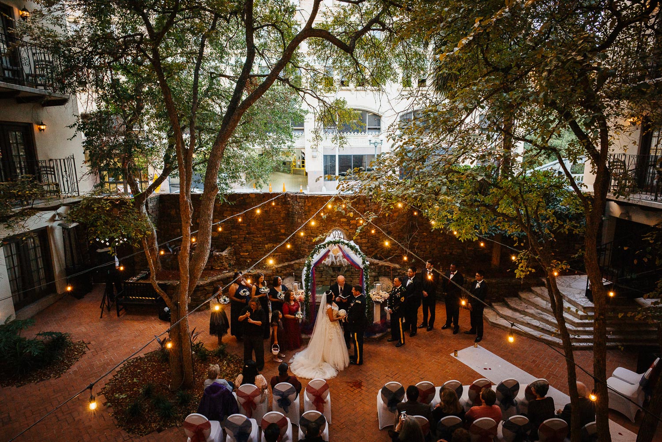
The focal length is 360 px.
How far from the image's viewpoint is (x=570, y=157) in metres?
5.21

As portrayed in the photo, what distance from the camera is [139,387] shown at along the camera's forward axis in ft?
22.9

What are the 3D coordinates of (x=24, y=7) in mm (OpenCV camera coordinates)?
(-8026, -5607, 9461)

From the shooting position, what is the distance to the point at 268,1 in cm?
841

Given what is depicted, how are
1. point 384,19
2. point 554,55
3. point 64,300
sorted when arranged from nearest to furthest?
point 554,55 < point 384,19 < point 64,300

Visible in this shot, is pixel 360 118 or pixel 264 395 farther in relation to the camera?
pixel 360 118

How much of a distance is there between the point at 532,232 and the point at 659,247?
5.20 feet

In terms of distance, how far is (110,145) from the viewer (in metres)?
8.64

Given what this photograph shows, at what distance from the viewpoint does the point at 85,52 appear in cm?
693

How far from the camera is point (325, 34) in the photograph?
22.4 ft

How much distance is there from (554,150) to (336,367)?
5.73 m

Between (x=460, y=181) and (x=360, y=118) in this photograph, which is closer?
(x=460, y=181)

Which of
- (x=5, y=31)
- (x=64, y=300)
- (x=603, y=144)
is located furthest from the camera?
(x=64, y=300)

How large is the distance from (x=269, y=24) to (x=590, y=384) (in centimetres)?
966

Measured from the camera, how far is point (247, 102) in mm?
6590

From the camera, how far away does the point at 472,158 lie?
471 cm

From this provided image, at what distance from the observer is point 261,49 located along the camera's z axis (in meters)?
9.53

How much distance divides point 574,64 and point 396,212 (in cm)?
939

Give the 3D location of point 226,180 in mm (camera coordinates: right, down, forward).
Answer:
(-3284, -1279, 11305)

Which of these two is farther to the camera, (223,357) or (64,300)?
(64,300)

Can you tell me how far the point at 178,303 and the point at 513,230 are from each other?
6.36m

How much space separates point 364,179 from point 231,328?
5.27 meters

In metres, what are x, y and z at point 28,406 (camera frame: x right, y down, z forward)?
(-5.44, 3.33, 6.49)
